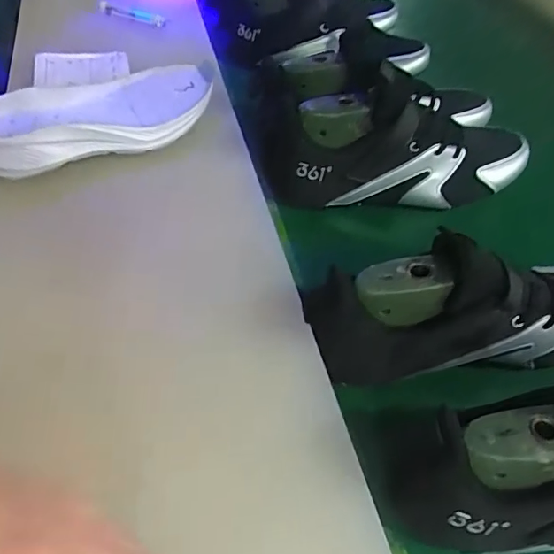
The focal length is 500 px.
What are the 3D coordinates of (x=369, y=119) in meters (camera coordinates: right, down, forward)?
(0.086, -0.146, 0.466)

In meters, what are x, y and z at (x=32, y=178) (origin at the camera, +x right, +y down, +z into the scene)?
(-0.214, -0.086, 0.439)

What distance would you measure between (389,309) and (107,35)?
1.987 ft

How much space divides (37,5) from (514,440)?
2.680 feet

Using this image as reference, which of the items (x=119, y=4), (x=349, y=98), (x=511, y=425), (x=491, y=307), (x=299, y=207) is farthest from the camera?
(x=119, y=4)

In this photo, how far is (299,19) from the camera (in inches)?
24.90

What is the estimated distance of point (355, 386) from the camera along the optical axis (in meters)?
0.393

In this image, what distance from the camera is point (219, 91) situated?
52.7cm

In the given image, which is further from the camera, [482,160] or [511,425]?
[482,160]

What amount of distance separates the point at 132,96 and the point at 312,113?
0.190 metres

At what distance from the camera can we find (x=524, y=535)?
298 mm

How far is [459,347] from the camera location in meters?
0.357

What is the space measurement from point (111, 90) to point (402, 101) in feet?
0.948

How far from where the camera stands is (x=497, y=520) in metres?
0.287

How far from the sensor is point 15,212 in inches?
16.57

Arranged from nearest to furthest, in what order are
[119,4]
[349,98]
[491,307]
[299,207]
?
1. [491,307]
2. [349,98]
3. [299,207]
4. [119,4]

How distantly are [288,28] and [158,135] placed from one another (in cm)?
29.3

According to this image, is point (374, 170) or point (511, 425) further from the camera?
point (374, 170)

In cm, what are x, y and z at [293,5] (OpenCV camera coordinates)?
(2.1, -34.8, 64.5)

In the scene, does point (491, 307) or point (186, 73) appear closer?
point (491, 307)

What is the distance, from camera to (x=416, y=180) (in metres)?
0.499

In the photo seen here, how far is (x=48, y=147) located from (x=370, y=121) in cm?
28.8

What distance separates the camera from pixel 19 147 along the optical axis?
1.365ft
